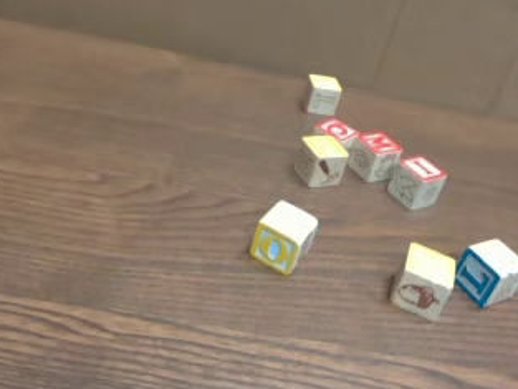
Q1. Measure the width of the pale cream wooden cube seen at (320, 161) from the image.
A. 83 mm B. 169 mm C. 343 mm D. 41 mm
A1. D. 41 mm

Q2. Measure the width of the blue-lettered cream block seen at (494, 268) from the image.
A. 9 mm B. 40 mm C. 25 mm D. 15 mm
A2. B. 40 mm

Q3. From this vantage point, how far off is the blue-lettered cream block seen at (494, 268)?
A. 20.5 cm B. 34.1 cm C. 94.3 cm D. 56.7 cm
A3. B. 34.1 cm

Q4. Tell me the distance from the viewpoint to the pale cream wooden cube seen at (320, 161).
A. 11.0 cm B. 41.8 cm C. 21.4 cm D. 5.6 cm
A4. B. 41.8 cm

